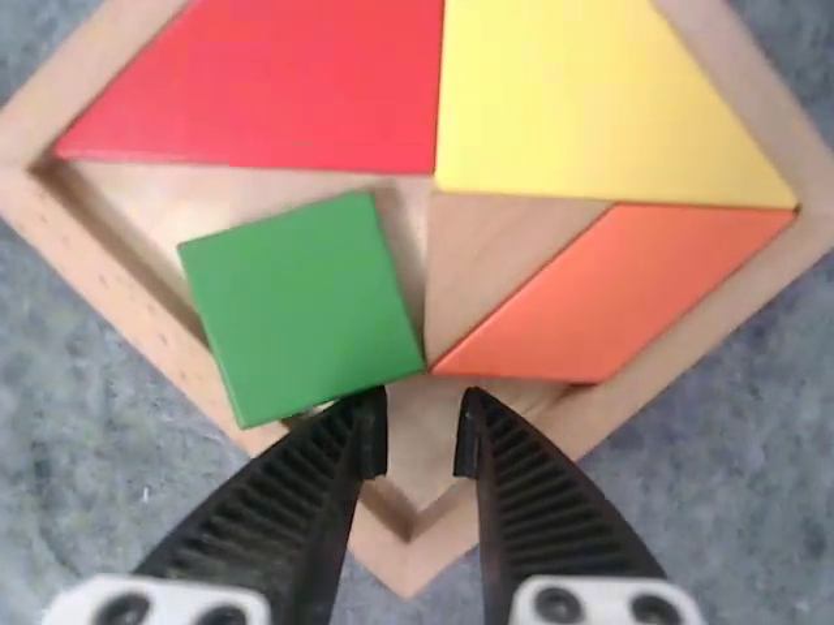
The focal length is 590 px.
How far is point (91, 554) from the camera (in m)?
0.138
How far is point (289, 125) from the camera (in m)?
0.117
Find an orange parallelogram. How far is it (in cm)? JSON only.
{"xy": [614, 293], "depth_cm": 12.4}
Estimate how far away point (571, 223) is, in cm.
12.2
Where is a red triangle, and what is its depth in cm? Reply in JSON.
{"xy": [282, 77], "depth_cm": 11.6}
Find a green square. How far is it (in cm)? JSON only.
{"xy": [301, 306], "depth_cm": 11.9}
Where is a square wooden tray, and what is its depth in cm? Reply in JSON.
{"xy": [130, 306], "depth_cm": 12.5}
